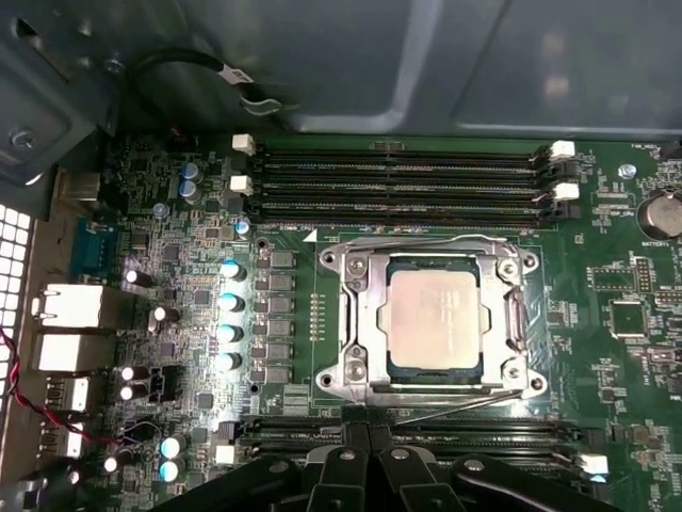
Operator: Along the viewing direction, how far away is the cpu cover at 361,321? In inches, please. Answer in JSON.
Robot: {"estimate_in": 7.4}
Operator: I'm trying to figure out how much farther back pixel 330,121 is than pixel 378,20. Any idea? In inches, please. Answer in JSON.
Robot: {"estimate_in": 2.6}
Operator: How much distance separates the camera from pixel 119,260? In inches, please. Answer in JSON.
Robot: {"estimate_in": 7.8}
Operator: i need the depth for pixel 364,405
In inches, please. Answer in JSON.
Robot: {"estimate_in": 7.3}
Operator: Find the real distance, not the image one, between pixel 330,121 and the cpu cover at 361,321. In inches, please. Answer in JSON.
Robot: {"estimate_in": 3.9}
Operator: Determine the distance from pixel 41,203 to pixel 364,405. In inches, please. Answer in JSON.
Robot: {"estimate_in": 6.2}
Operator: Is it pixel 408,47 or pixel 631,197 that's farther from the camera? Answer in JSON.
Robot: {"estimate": "pixel 631,197"}
